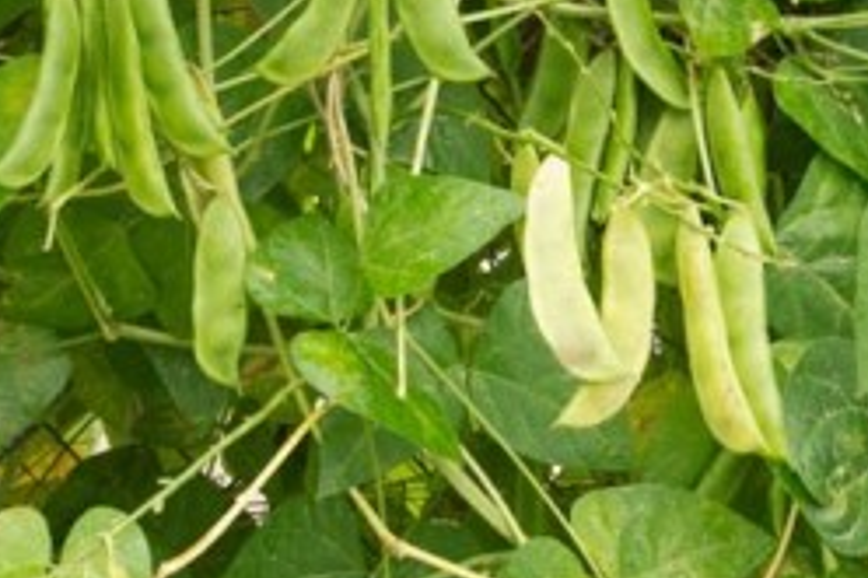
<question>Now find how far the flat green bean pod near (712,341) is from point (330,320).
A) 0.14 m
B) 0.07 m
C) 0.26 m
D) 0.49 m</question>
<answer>A</answer>
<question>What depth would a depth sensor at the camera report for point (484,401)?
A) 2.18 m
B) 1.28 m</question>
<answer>B</answer>
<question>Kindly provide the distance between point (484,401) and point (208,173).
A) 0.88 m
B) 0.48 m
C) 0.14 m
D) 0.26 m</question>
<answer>C</answer>
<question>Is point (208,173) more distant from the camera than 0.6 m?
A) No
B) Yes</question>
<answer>B</answer>
